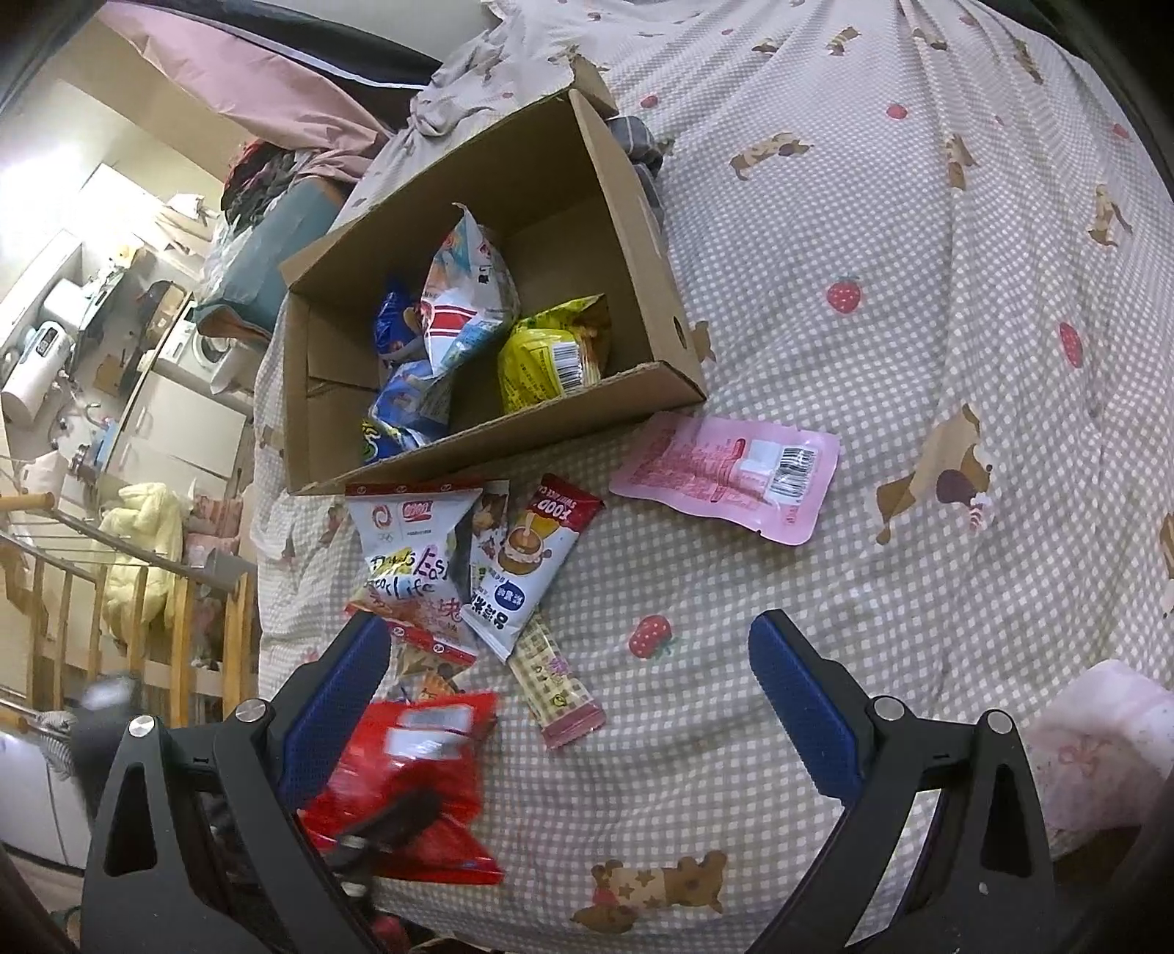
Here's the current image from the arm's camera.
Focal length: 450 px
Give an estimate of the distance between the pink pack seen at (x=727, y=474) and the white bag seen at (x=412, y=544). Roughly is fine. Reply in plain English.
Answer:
The distance separating the pink pack seen at (x=727, y=474) and the white bag seen at (x=412, y=544) is roughly 182 mm.
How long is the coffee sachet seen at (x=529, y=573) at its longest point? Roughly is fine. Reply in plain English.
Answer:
Tip to tip, the coffee sachet seen at (x=529, y=573) measures about 99 mm.
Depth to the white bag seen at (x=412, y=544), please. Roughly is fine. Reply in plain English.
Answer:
The white bag seen at (x=412, y=544) has a depth from the camera of 259 mm.
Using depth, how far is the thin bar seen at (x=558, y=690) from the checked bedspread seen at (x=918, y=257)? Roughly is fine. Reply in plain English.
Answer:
Between the thin bar seen at (x=558, y=690) and the checked bedspread seen at (x=918, y=257), the distance is 316 mm.
